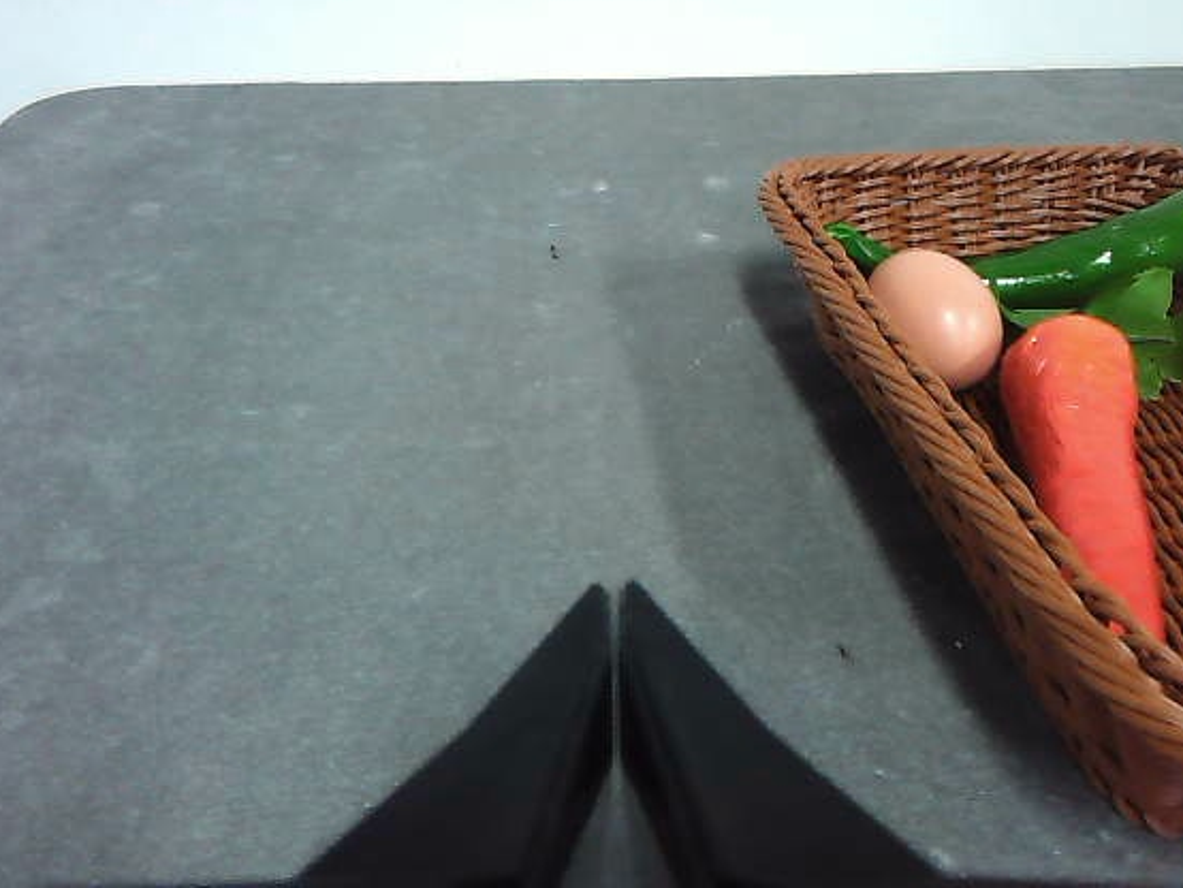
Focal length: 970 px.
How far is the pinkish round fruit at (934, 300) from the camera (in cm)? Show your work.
Physical size ≈ 5.4 cm
Endpoints: (897, 253), (990, 373)
Size in pixels = √((990 − 897)² + (373 − 253)²) = 152 px
Depth = focal length × physical size ÷ size in pixels = 970 × 5.4 ÷ 152 = 34.5 cm
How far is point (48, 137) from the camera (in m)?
0.60
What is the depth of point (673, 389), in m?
0.38
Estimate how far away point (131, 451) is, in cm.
34.3
